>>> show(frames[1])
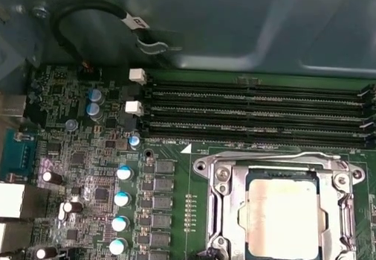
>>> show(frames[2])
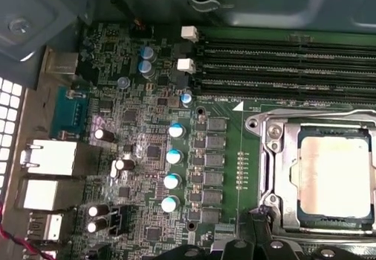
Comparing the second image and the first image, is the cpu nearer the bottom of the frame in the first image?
yes
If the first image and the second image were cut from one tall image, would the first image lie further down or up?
up
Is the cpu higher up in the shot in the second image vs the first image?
yes
